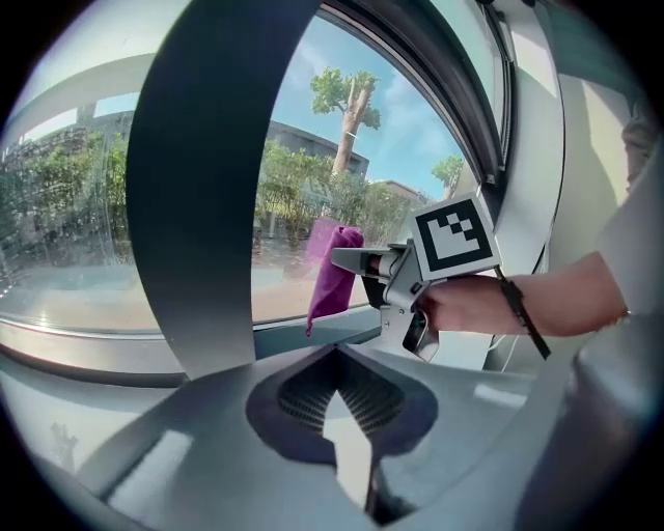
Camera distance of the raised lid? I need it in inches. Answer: I can't tell, because I don't see any raised lid.
Where in the image can you see the cloth? Answer: 333,271
